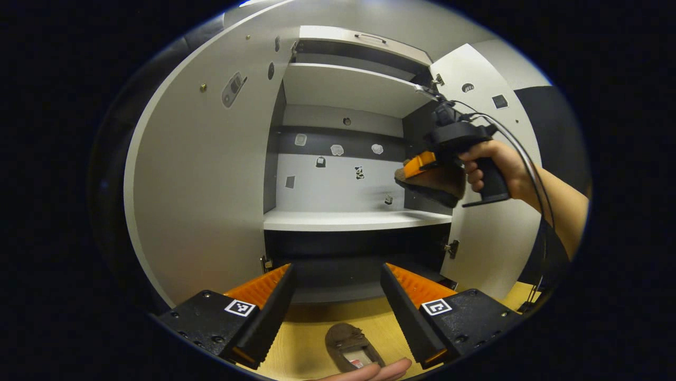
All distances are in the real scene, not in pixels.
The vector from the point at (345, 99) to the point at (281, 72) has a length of 30 centimetres.
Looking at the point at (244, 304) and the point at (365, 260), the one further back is the point at (365, 260).
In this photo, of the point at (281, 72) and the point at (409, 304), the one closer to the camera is the point at (409, 304).
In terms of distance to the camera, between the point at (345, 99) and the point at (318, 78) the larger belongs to the point at (345, 99).
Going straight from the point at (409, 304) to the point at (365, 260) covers 45 centimetres.
